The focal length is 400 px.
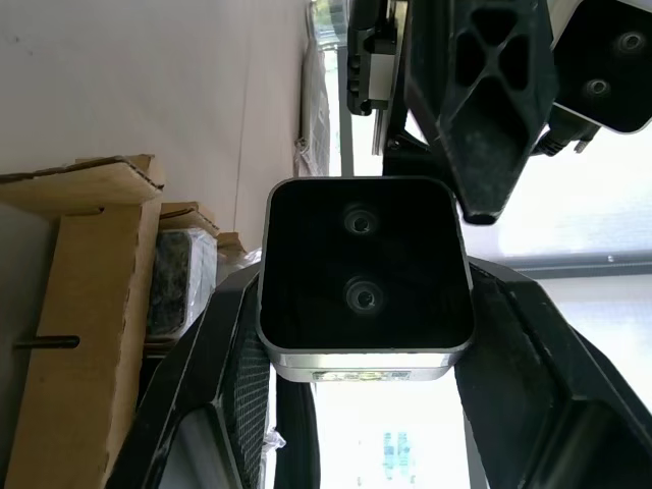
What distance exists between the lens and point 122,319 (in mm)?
129

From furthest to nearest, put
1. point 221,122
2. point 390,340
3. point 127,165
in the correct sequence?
point 221,122 → point 127,165 → point 390,340

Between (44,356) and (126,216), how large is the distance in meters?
0.052

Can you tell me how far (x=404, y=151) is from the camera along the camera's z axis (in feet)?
0.379

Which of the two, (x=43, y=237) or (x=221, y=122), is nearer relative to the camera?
(x=43, y=237)

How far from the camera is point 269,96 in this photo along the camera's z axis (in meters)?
0.433

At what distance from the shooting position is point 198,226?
0.545ft

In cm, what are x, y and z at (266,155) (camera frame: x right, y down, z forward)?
(-5.6, -8.9, 41.0)

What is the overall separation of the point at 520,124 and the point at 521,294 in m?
0.030

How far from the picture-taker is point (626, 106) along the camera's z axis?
0.125m

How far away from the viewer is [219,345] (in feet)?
0.216

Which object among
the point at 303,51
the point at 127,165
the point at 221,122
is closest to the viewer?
the point at 127,165

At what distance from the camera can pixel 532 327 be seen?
0.065 m

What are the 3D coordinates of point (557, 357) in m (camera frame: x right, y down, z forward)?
(0.036, 0.017, 0.060)

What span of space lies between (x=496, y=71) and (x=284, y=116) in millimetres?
459

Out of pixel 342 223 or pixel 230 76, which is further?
pixel 230 76

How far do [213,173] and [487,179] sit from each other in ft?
0.816

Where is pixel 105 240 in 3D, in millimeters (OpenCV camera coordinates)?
(-74, -1, 137)

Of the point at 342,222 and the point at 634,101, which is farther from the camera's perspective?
the point at 634,101

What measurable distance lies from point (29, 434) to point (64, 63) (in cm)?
13.5

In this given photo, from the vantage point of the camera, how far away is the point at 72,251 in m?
0.137

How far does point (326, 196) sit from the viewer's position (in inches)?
3.80
